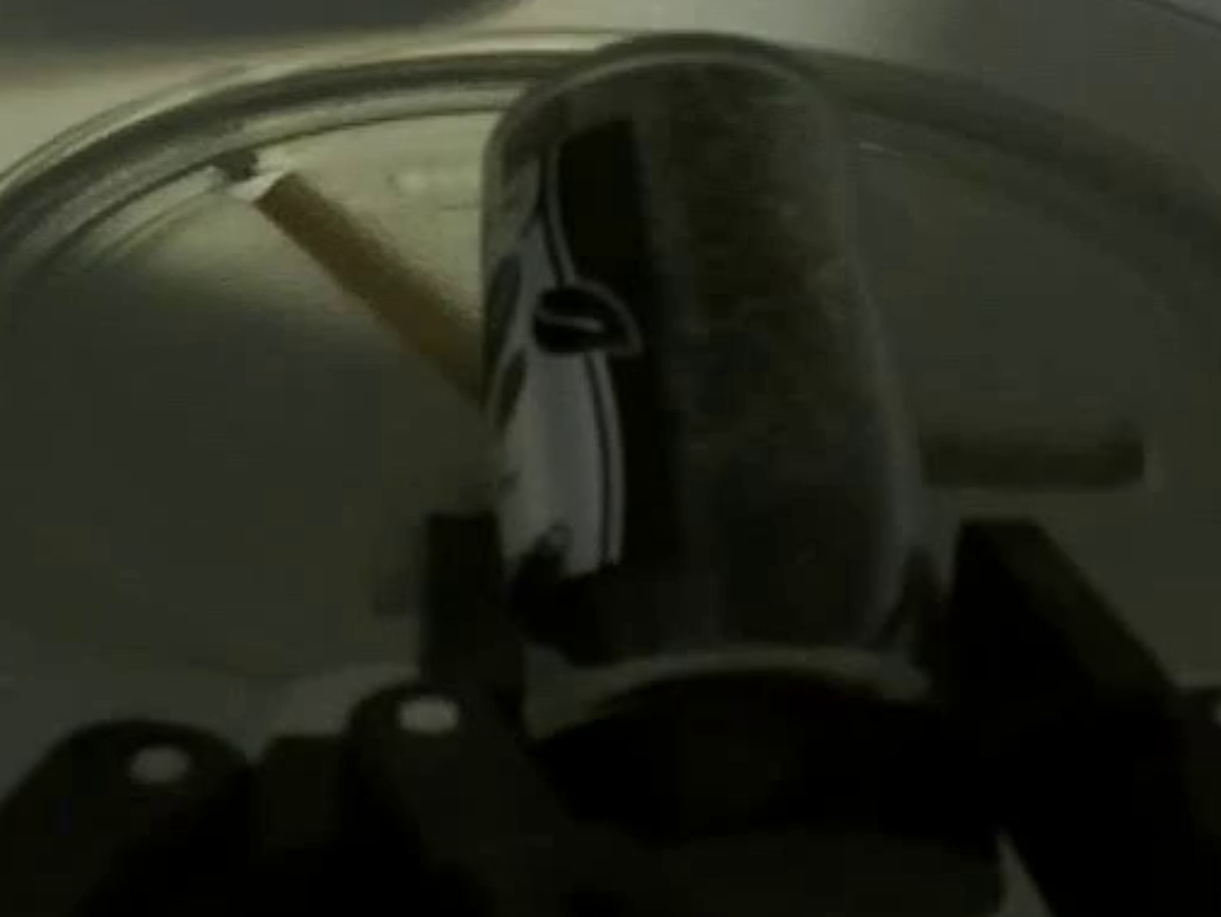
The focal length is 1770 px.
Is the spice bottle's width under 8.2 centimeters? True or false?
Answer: True.
